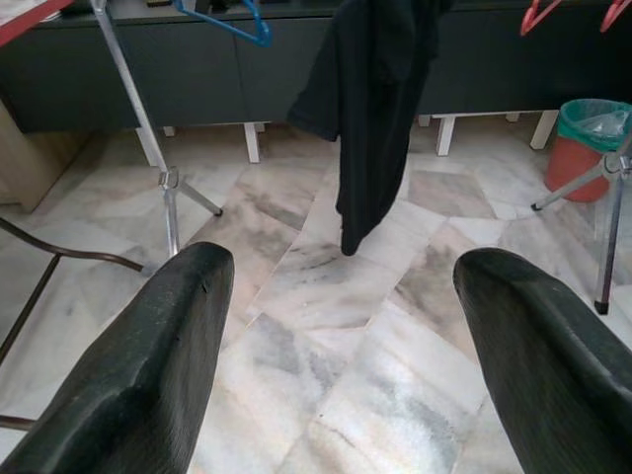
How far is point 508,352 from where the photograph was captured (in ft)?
0.251

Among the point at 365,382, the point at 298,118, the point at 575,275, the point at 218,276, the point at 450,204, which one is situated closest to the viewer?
the point at 218,276

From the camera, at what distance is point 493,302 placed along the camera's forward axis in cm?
8.3

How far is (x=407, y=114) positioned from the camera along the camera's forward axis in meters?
0.835

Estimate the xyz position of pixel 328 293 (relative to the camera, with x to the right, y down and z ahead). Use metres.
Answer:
(0.017, 0.153, 1.057)

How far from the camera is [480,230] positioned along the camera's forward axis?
1.220 m

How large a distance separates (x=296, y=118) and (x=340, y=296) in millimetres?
507

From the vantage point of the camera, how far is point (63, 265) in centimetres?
114.4

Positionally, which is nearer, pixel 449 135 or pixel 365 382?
pixel 365 382

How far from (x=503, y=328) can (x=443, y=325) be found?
37.74 inches

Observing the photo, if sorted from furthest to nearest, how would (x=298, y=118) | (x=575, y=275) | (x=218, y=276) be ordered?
(x=575, y=275), (x=298, y=118), (x=218, y=276)

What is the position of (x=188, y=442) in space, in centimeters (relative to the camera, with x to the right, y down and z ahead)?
(-2.4, 3.8, 7.2)

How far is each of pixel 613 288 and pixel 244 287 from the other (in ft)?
3.213

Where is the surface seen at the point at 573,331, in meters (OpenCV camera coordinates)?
(0.041, 0.015, 0.064)

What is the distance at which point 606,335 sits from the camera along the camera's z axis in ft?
0.210

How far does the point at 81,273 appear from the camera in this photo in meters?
1.119

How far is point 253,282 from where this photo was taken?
108.9cm

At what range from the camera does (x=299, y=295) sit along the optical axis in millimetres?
1054

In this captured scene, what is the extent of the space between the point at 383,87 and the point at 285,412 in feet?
2.238

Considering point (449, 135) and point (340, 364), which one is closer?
point (340, 364)

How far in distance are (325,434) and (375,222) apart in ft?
1.606

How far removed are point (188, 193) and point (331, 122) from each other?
521 mm

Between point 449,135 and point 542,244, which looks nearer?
point 542,244
